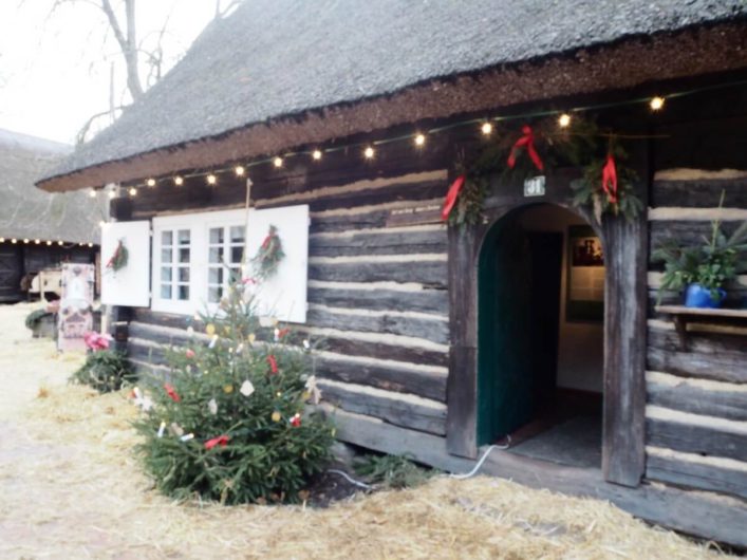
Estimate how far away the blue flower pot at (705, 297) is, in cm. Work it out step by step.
Endpoints: (685, 292), (725, 297)
Physical size ≈ 21.5 cm
Size in the image = sqrt((725 - 685)^2 + (297 - 292)^2) = 40 px
Focal length ≈ 580 px
Distance = focal length * physical size / size in the image = 580 * 21.5 / 40 = 311.8 cm
